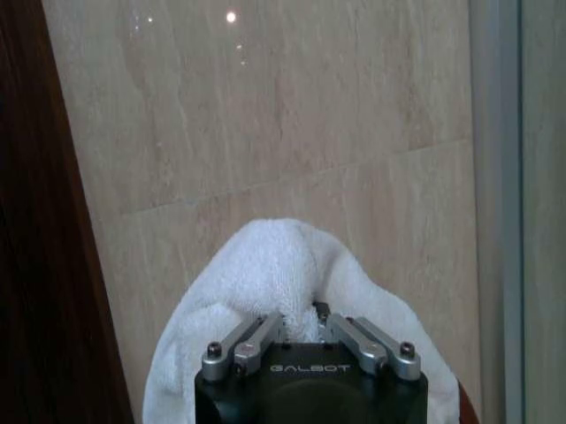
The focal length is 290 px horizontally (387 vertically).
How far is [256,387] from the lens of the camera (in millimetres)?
116

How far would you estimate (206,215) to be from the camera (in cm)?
37.3

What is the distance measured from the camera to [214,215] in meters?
0.374

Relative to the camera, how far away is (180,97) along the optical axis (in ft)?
1.164

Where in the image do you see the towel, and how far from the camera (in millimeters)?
(281,266), 183 millimeters

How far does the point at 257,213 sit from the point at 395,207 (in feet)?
0.617

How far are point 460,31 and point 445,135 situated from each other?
3.99 inches

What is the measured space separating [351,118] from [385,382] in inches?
11.65

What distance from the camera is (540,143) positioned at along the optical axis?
1.307 ft

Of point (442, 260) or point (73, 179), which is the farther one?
point (442, 260)

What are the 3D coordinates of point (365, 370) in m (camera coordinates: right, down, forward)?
(0.035, 0.052, 0.126)

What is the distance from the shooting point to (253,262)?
0.623 ft

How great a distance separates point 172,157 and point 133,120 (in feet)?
0.192

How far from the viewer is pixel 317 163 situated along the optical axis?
376 millimetres

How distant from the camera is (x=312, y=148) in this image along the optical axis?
14.71 inches

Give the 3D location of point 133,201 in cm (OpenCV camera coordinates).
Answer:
(-19.9, -1.2, 36.5)
